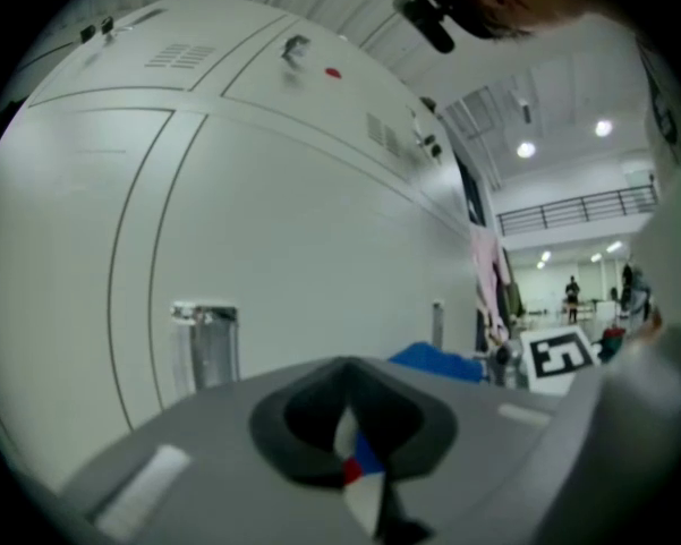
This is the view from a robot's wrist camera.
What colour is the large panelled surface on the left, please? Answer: Off-white or pale grey
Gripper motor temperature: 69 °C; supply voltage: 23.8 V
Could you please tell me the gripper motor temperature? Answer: The gripper motor temperature is 69 °C.
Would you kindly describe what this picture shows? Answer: A wide-angle view from a gripper shows its dark jaws in front of a large pale panelled surface with metal fittings, with a bright, high-ceilinged room, a railed balcony, a black-and-white square marker and a person in the background.
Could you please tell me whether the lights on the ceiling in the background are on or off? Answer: The ceiling lights in the background are on.
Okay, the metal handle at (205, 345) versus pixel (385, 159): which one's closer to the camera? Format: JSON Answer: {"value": "metal handle at (205, 345)"}
